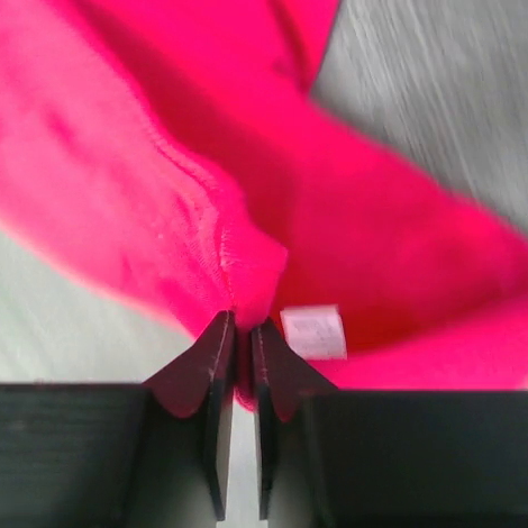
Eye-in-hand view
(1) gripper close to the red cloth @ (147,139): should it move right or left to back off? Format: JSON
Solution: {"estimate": "right"}
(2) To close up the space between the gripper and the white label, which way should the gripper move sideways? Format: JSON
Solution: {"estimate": "right"}
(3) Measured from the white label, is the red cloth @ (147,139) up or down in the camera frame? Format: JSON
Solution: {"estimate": "up"}
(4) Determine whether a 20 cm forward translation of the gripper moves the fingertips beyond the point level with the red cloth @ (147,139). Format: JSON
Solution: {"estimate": true}
